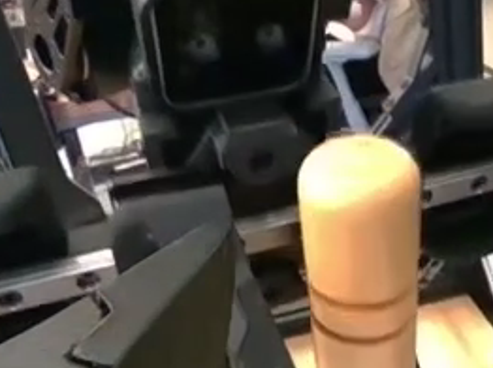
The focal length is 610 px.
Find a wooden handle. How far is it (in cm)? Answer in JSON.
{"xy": [358, 175], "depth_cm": 8.0}
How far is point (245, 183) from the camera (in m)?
0.186
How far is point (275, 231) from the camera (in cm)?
19.0
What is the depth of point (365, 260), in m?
0.083
